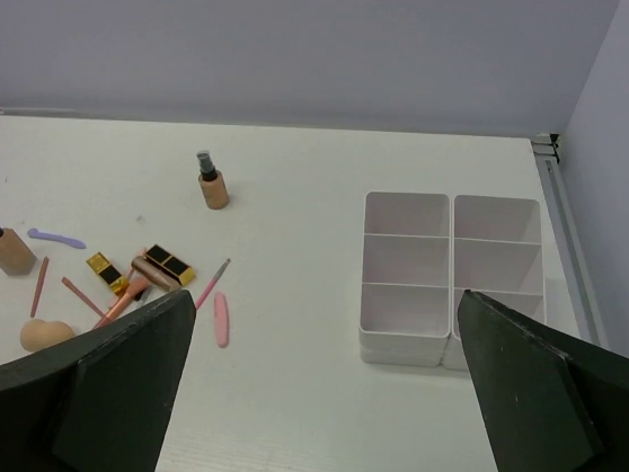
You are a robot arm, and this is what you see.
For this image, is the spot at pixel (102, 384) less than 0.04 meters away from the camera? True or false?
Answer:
False.
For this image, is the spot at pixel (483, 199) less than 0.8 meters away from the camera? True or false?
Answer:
True.
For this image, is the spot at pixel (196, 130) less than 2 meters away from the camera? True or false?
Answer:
True.
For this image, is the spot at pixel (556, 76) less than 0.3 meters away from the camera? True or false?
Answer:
False.
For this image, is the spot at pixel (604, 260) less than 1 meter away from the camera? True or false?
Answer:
True.
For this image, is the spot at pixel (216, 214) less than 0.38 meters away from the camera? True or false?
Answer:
False.
